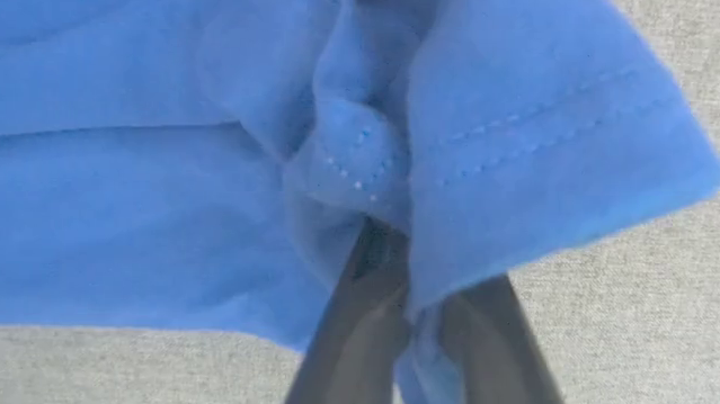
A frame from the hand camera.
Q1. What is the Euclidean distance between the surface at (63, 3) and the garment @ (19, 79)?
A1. 2.1 centimetres.

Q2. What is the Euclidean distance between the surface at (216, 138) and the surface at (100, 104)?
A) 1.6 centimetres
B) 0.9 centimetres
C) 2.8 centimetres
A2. C) 2.8 centimetres

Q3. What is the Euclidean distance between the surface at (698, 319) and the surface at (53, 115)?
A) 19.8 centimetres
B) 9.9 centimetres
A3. A) 19.8 centimetres

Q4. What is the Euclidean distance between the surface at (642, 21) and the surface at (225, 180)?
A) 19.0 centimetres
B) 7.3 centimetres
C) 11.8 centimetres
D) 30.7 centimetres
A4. C) 11.8 centimetres

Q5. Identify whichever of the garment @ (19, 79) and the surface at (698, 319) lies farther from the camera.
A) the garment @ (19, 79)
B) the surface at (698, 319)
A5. B) the surface at (698, 319)

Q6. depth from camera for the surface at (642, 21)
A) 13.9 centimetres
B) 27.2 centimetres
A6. A) 13.9 centimetres

